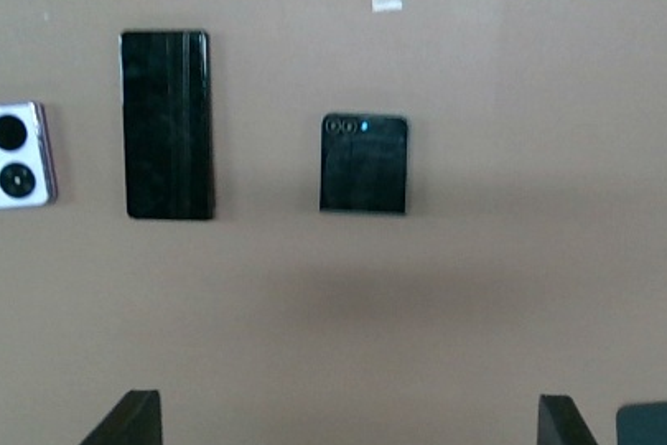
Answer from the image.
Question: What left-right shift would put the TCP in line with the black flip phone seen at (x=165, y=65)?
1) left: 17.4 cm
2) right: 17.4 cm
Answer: 1

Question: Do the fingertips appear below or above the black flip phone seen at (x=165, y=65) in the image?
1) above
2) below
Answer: 2

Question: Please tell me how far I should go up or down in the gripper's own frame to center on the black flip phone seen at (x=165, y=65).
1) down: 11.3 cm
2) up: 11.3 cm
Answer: 2

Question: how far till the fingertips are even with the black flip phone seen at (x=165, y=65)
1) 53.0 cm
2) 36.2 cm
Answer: 2

